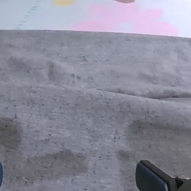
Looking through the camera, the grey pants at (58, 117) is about 13 in away.
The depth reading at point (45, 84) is 14 in.
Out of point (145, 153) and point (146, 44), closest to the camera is point (145, 153).
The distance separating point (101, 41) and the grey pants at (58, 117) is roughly 8 in.
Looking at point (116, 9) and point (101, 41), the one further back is point (116, 9).
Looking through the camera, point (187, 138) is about 12 in away.
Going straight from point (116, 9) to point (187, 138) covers 16 in.
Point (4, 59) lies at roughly 16 in from the camera.
